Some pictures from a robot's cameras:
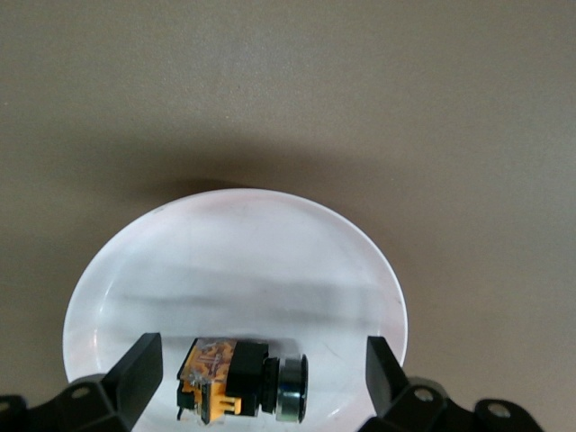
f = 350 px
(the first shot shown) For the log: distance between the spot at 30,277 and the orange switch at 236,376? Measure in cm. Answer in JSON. {"result_cm": 12}
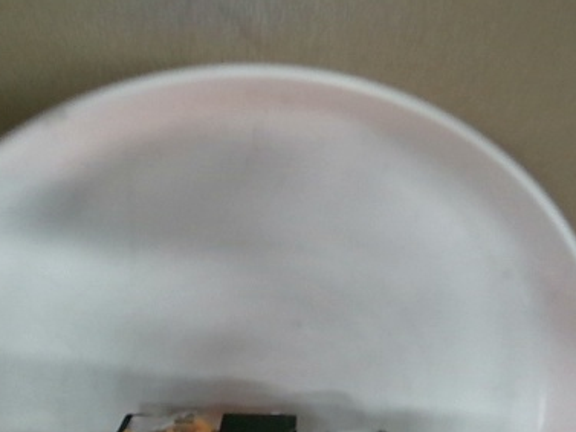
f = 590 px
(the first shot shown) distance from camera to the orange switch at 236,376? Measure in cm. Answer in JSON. {"result_cm": 18}
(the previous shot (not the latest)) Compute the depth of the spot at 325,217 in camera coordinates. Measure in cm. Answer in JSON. {"result_cm": 18}
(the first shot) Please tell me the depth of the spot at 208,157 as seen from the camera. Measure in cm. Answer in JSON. {"result_cm": 18}
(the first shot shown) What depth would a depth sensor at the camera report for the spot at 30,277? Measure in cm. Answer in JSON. {"result_cm": 18}
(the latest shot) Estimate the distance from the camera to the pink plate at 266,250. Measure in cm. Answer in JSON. {"result_cm": 15}
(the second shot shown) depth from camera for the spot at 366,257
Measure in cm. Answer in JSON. {"result_cm": 15}
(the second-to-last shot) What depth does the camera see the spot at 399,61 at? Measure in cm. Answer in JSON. {"result_cm": 18}
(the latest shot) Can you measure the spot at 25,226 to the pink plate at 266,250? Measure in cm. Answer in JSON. {"result_cm": 6}
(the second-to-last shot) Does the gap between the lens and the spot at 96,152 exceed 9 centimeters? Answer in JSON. {"result": true}
